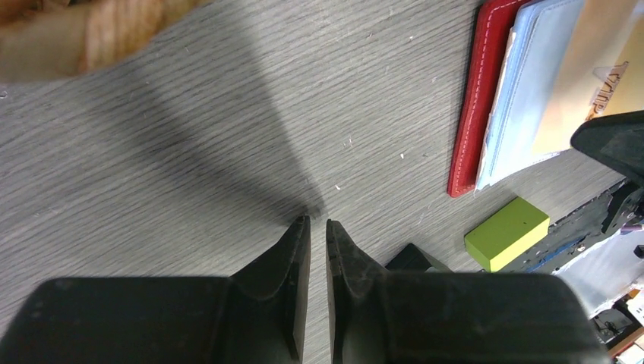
(1) Which way should the gripper drift, right or left, to bump into the red cover located at [486, 49]?
Solution: Right
(2) Rotating the image by a full turn, which half holds the tan-orange credit card located at [598, 90], left or right?
Solution: Right
(3) For a narrow frame that holds only half the photo, left or right, which half should go in so the green block located at [510, 231] is included?
Solution: Right
